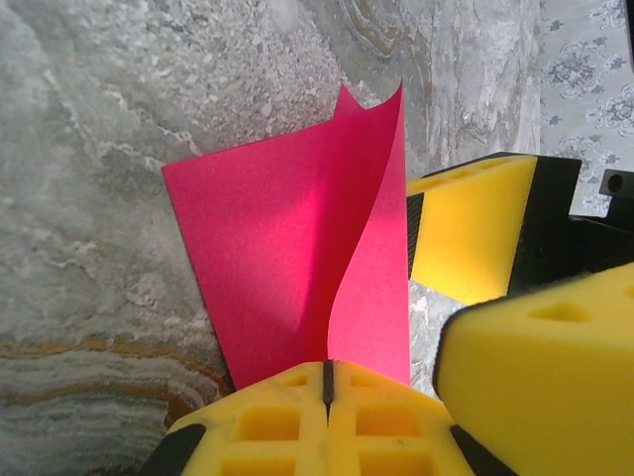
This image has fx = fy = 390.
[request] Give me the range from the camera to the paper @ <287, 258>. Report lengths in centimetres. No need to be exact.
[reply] around 9 centimeters
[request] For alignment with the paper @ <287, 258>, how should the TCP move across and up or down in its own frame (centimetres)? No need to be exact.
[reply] left: 1 centimeter; up: 3 centimeters
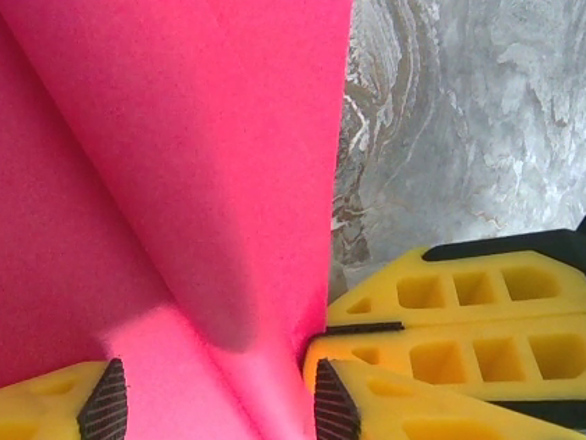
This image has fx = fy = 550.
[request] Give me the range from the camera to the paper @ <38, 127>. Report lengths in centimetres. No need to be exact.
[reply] around 7 centimeters
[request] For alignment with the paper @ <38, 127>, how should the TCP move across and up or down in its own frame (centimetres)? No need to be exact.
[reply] left: 2 centimeters; up: 5 centimeters
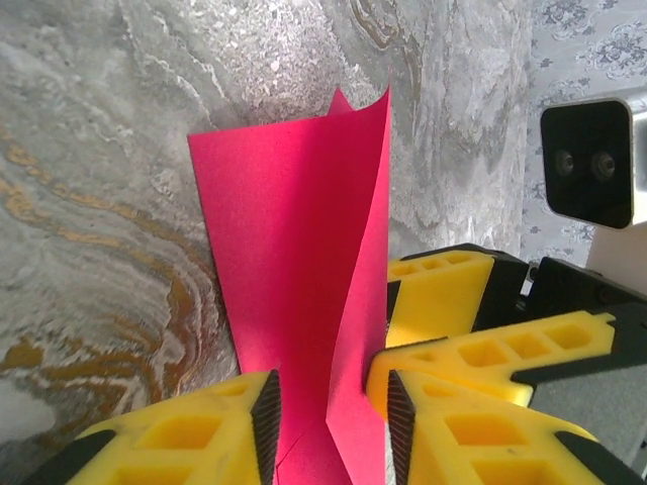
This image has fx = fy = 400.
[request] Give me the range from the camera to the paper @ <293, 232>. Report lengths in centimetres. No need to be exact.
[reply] around 11 centimeters
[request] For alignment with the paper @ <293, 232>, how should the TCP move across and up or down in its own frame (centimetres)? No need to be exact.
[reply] left: 1 centimeter; up: 3 centimeters
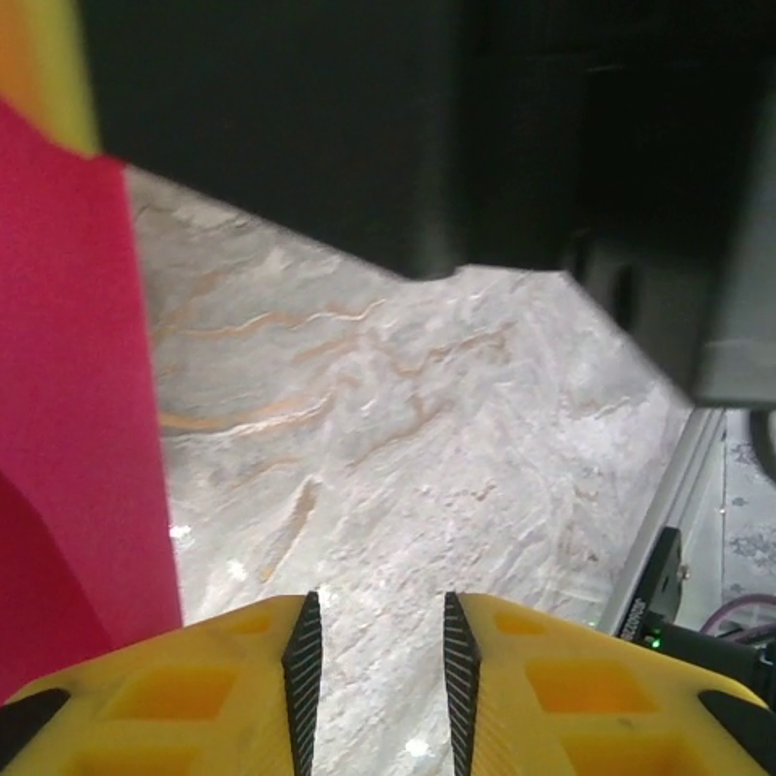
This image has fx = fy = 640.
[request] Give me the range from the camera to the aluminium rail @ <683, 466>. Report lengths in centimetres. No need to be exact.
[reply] around 46 centimeters
